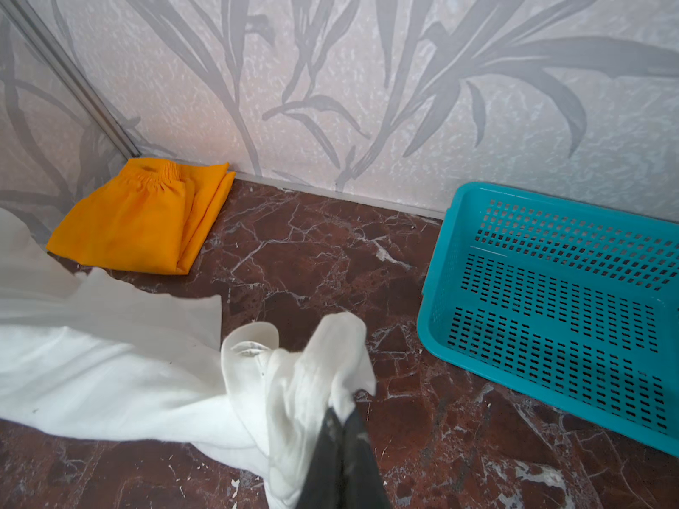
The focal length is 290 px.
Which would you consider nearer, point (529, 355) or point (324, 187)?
point (529, 355)

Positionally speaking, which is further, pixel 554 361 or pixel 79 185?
pixel 79 185

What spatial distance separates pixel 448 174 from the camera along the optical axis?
506mm

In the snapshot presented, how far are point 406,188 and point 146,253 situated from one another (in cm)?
50.0

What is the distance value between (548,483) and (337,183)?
54.1 centimetres

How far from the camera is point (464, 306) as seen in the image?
0.438 m

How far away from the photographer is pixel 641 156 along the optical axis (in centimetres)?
38.5

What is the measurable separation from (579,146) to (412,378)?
382mm

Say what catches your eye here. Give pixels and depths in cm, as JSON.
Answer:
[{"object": "teal plastic basket", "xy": [594, 299], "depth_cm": 42.4}, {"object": "orange trousers", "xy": [140, 221], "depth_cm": 56.2}]

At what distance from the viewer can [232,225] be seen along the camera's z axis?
0.587 metres

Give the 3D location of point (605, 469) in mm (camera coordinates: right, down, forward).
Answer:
(304, 229, 327)

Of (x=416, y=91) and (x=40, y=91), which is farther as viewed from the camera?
(x=40, y=91)

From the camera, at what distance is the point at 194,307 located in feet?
1.583

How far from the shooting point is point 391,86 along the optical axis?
43.0 centimetres

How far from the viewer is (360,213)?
1.857ft

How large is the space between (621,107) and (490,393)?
37.1 centimetres

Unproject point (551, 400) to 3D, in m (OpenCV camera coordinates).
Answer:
(0.208, 0.134, 0.281)

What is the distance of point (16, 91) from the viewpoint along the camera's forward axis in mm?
565
